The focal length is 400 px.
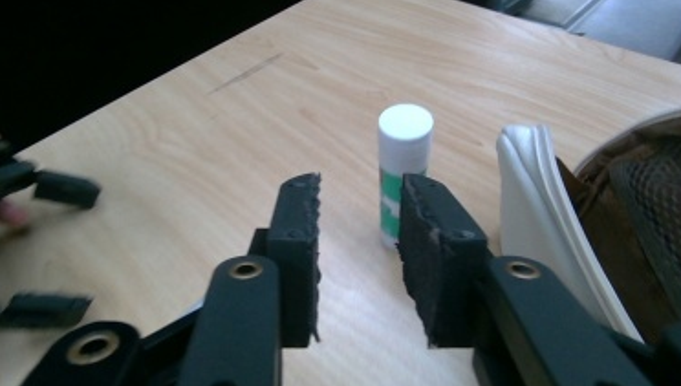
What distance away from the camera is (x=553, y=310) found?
2.44 inches

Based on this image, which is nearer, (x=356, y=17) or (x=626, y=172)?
(x=626, y=172)

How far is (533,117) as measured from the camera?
0.32 metres

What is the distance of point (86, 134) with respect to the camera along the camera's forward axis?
1.170ft

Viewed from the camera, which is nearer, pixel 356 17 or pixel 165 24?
pixel 356 17

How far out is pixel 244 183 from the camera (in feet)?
0.98

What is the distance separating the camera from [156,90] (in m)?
0.39

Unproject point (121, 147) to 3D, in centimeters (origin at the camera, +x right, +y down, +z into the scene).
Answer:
(-19.3, -4.0, 34.1)

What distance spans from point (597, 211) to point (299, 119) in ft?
0.74

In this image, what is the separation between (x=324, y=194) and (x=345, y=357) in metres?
0.11

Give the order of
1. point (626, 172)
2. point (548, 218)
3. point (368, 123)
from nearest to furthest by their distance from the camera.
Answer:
point (548, 218) < point (626, 172) < point (368, 123)

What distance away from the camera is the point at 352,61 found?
39.3 cm

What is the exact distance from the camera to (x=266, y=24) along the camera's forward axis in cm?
45.8

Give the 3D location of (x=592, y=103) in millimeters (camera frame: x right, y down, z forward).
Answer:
(203, -73, 324)

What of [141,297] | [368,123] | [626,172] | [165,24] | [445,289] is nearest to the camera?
[445,289]

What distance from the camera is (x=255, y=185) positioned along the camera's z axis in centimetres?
29.7

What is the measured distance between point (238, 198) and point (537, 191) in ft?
0.67

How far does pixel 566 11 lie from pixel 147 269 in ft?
6.33

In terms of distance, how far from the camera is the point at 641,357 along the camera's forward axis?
2.48 inches

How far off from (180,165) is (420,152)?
21.3cm

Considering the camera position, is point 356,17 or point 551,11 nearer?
point 356,17

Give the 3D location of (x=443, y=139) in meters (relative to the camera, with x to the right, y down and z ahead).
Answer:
(0.080, -0.041, 0.311)
